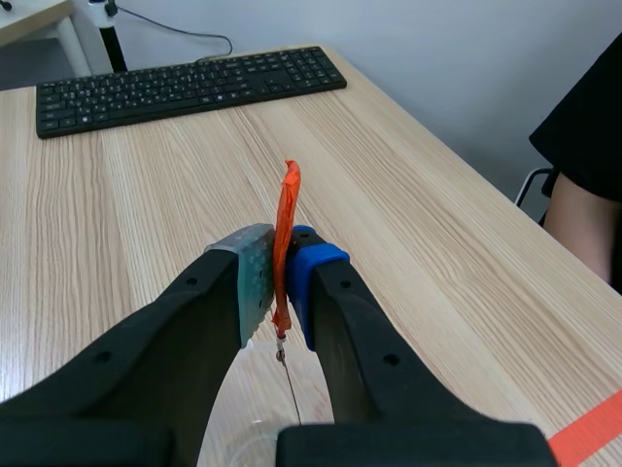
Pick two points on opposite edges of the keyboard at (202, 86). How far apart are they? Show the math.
Real size ≈ 41.2 cm
Edge pixels: (36, 112), (335, 67)
Apparent size = √((335 - 36)² + (112 - 67)²) = 302 px
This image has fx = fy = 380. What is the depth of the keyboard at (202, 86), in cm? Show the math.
Distance from the camera = focal length × real size / apparent size = 380 × 41.2 / 302 = 51.8 cm
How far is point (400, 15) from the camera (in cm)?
61.5
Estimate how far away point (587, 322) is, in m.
0.326
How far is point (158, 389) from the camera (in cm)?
6.9
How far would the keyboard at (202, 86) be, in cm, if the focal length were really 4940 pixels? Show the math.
Distance from the camera = focal length × real size / apparent size = 4940 × 41.2 / 302 = 673.9 cm
